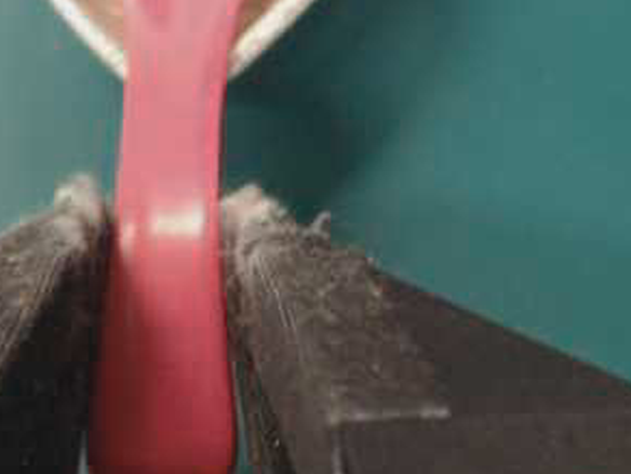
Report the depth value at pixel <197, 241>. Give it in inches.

6.3 inches, roughly.

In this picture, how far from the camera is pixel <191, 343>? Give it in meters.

It's roughly 0.155 meters from the lens.

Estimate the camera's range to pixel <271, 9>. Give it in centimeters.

20.6 centimeters from the camera.

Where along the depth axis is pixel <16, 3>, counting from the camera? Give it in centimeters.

That's 24.0 centimeters.

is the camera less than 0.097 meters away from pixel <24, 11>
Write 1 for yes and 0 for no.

0

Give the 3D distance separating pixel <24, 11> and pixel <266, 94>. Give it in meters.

Roughly 0.046 meters.

